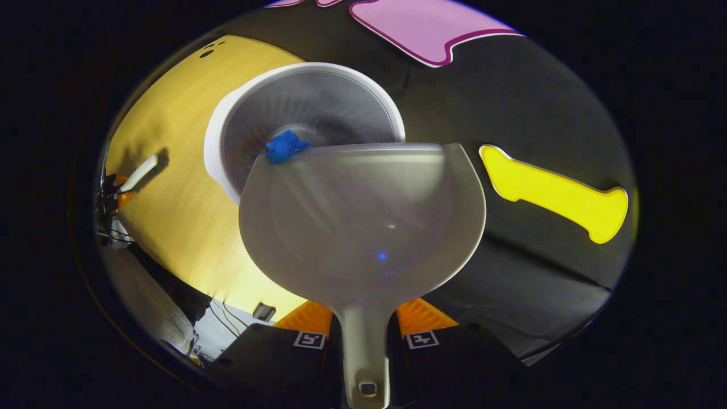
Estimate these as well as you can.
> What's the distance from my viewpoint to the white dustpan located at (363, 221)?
approximately 165 mm
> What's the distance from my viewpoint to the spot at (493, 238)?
approximately 478 mm
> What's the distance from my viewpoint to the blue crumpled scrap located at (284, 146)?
approximately 160 mm
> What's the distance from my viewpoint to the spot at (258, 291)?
approximately 391 mm
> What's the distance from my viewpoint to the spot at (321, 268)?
approximately 146 mm
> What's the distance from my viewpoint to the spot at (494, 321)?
approximately 401 mm
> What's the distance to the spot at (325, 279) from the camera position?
approximately 136 mm
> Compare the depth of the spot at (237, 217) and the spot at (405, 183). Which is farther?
the spot at (237, 217)
